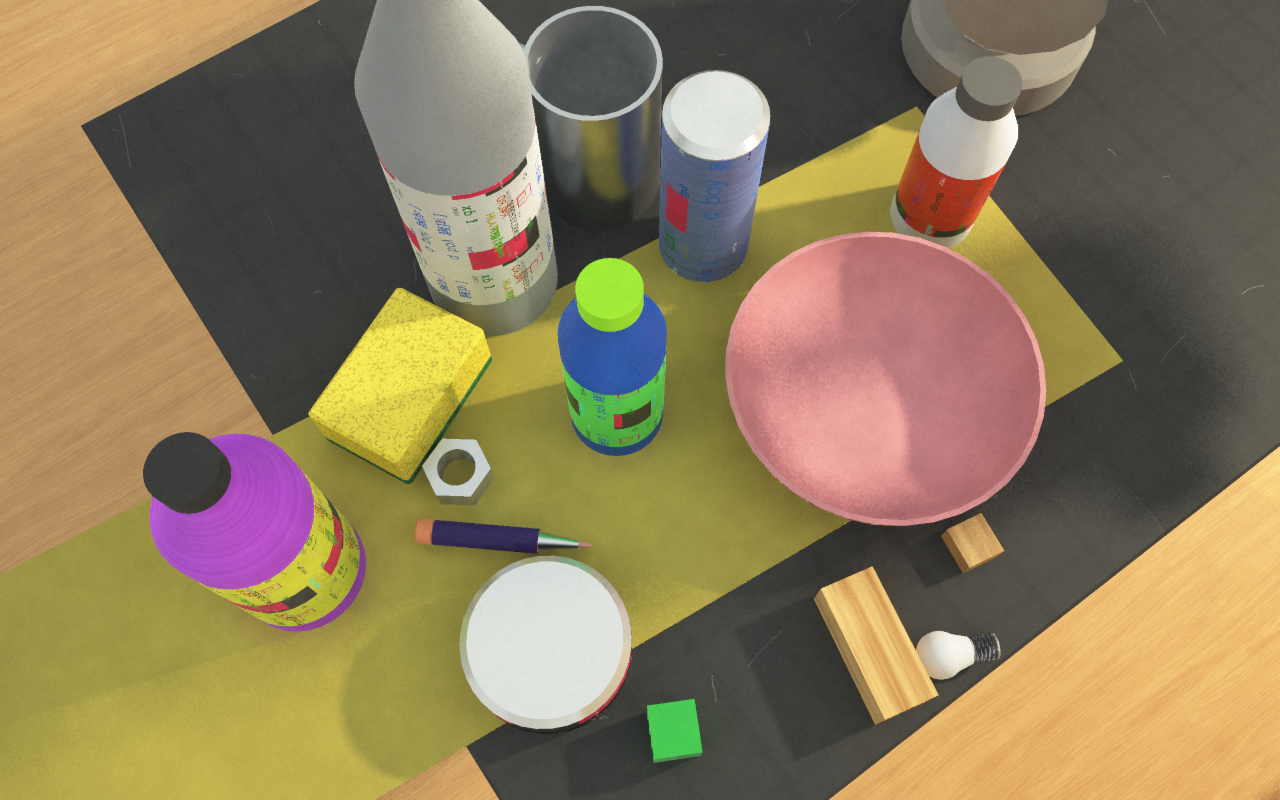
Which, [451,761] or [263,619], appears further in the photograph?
[451,761]

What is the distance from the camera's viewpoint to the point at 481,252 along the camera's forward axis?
0.56m

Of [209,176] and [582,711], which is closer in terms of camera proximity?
[582,711]

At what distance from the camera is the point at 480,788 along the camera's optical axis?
1.21 meters

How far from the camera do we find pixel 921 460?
24.21 inches

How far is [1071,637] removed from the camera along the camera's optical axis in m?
1.27

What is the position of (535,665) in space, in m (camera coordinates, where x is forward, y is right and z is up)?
(0.544, -0.051, -0.129)

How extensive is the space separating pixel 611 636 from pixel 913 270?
268 mm

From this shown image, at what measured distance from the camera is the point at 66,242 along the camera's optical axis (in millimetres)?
1462

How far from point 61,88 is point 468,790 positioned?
1.11 m

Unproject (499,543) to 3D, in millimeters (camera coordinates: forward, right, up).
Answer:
(591, -74, -76)

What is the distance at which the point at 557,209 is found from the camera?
673 mm

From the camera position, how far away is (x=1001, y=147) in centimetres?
58.3

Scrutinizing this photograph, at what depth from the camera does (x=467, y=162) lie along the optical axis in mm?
488

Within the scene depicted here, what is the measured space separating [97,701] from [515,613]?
222 millimetres

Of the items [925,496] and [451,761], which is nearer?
[925,496]

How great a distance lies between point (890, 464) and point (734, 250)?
0.484 ft
